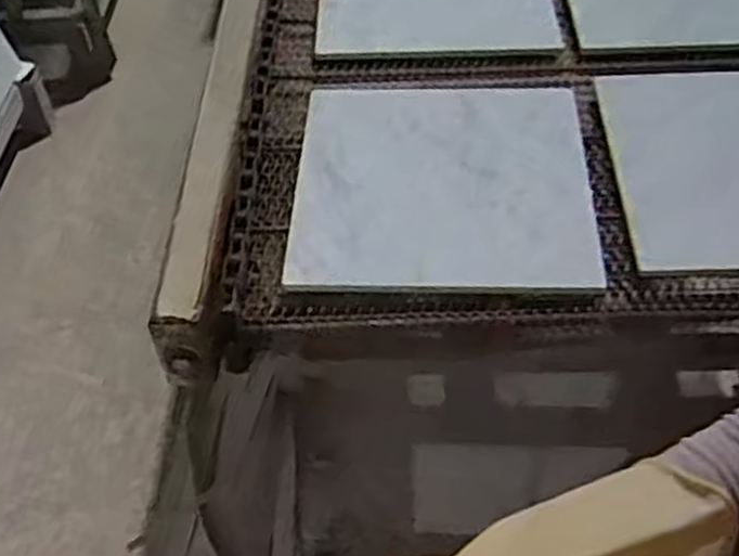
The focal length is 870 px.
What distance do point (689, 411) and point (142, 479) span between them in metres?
0.97

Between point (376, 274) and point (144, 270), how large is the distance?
1.11 meters

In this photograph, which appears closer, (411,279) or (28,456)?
(411,279)

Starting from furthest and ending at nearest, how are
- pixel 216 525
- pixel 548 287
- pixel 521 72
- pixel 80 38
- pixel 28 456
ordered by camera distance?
pixel 80 38 → pixel 28 456 → pixel 216 525 → pixel 521 72 → pixel 548 287

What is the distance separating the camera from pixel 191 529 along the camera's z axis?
135.9 centimetres

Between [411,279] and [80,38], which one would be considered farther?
[80,38]

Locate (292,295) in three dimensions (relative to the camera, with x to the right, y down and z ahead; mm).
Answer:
(-75, 17, 836)

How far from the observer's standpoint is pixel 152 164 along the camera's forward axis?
2.08 meters

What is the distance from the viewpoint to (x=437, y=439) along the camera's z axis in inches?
60.39

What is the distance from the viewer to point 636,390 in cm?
154.9

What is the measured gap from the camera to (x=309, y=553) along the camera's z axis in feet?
4.53

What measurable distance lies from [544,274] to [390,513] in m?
0.77

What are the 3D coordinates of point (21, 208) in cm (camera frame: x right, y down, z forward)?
(-75.8, -15.1, 188.1)

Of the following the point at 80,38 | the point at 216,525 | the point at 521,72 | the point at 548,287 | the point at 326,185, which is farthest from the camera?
the point at 80,38

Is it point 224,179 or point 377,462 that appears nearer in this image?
point 224,179

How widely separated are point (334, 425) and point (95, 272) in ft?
2.10

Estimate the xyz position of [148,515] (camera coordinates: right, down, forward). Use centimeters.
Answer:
(-34.5, 37.1, 135.7)

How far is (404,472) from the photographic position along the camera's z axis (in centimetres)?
149.0

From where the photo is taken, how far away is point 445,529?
1407 millimetres

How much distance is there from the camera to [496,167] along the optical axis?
92.0cm

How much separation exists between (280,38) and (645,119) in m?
0.46

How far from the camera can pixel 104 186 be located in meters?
1.97

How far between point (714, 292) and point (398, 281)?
0.30 meters
